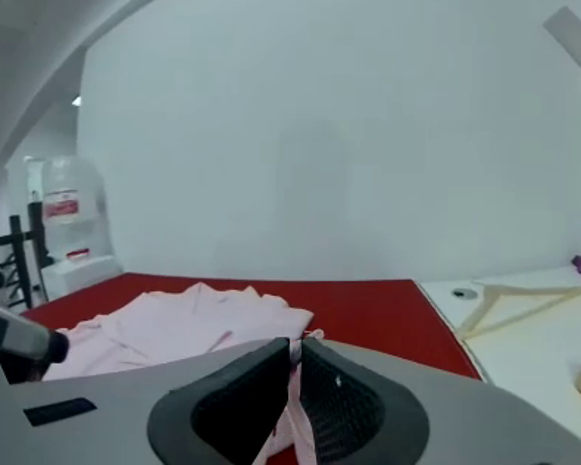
Prompt: Depth-wise, how much farther is pixel x=162, y=105 than pixel x=272, y=327?
[A] 667 millimeters [B] 339 millimeters
Response: B

Prompt: What's the camera depth reading for pixel x=415, y=331?
[A] 727 millimeters [B] 350 millimeters [C] 1049 millimeters [D] 504 millimeters
Response: B

Prompt: Is the garment at x=181, y=314 less than 800 millimeters away from where the picture was taken?
[A] Yes [B] No
Response: A

